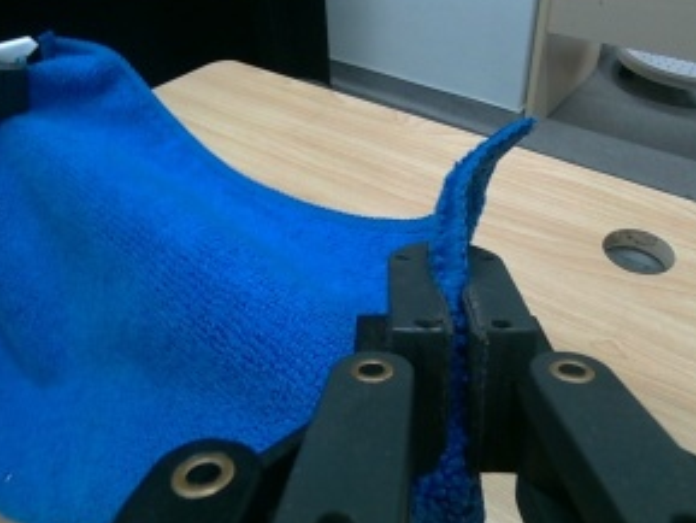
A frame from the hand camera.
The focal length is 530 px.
Give me the direct distance from the spot at pixel (46, 326) to the spot at pixel (550, 189).
(a) 36.4 cm
(b) 73.8 cm
(c) 18.0 cm
(d) 8.9 cm
=> (a) 36.4 cm
From this vantage point, how far off is the spot at pixel (10, 63)?
(a) 46.4 cm
(b) 23.6 cm
=> (b) 23.6 cm
How far off is the spot at pixel (258, 162) from whoever took this picture?
(a) 23.4 cm
(b) 11.2 cm
(c) 49.0 cm
=> (c) 49.0 cm
Work out whether the spot at pixel (46, 326) or the spot at pixel (494, 100) is the more distant one.
(a) the spot at pixel (46, 326)
(b) the spot at pixel (494, 100)
=> (b) the spot at pixel (494, 100)
Need the closer of the spot at pixel (675, 177) and the spot at pixel (651, 114) to the camera.
(a) the spot at pixel (651, 114)
(b) the spot at pixel (675, 177)
=> (b) the spot at pixel (675, 177)
Taking 20 cm as the threshold, is the spot at pixel (550, 189) beyond it from the camera?
(a) Yes
(b) No
=> (a) Yes
Distance between the spot at pixel (651, 114) and the spot at pixel (494, 100) please
(a) 26.2 cm
(b) 52.2 cm
=> (b) 52.2 cm
